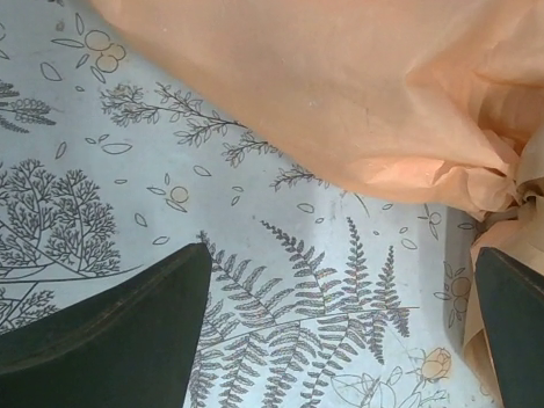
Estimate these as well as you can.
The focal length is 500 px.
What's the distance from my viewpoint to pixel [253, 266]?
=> Pixel [253, 266] has a depth from the camera of 23.6 centimeters.
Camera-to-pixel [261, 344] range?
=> The camera sees pixel [261, 344] at a depth of 23.8 centimeters.
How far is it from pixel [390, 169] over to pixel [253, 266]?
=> The distance of pixel [390, 169] from pixel [253, 266] is about 7.8 centimeters.
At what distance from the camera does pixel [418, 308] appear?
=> The distance between the camera and pixel [418, 308] comes out to 25.6 centimeters.
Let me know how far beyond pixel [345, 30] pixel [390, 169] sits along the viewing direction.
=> The depth offset of pixel [390, 169] relative to pixel [345, 30] is 3.4 centimeters.
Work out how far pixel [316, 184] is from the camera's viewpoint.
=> The distance between the camera and pixel [316, 184] comes out to 24.2 centimeters.
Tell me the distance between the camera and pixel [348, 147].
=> Pixel [348, 147] sits 19.3 centimeters from the camera.
